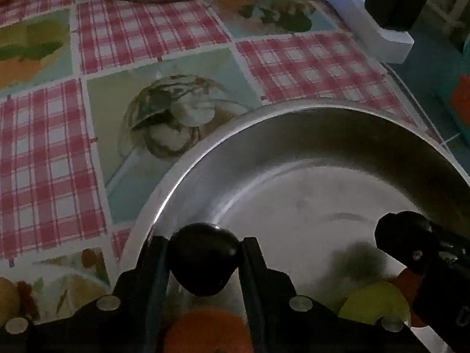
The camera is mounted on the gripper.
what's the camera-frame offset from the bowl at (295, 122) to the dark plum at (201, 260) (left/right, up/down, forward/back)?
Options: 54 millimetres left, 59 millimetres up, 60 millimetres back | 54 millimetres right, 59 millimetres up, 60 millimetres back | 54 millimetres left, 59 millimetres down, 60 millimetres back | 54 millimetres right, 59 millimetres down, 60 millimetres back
54 millimetres left, 59 millimetres down, 60 millimetres back
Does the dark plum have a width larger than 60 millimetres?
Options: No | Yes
No
